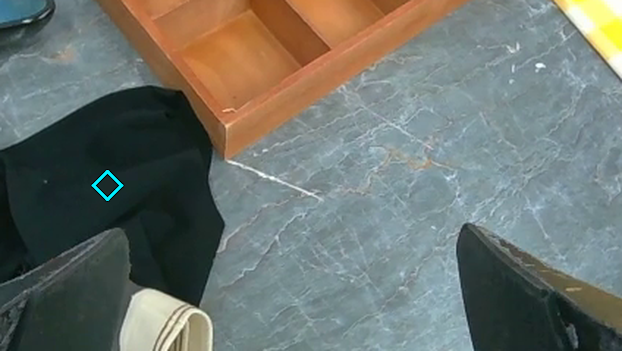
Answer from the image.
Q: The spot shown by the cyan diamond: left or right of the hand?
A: left
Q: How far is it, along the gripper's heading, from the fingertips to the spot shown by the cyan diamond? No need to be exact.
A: about 120 millimeters
